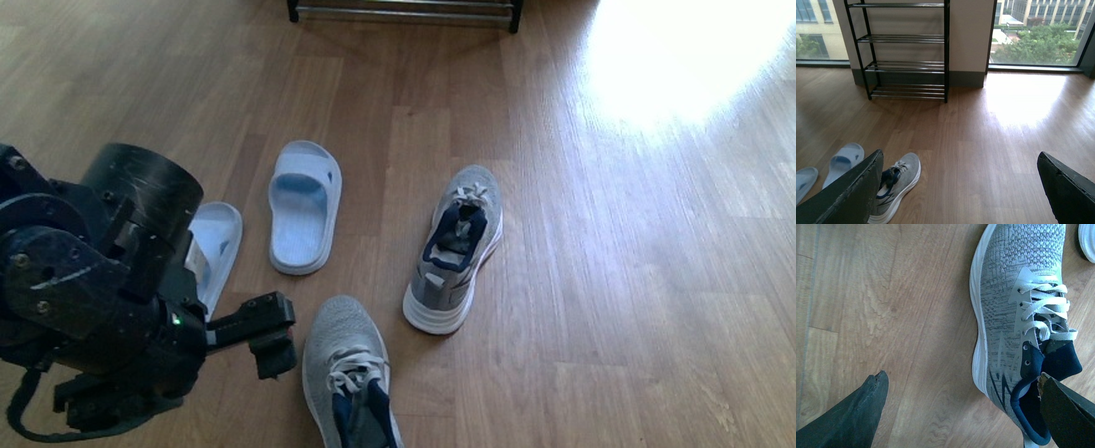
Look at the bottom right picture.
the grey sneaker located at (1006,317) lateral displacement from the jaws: 56 millimetres to the right
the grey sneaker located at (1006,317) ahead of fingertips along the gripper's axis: 104 millimetres
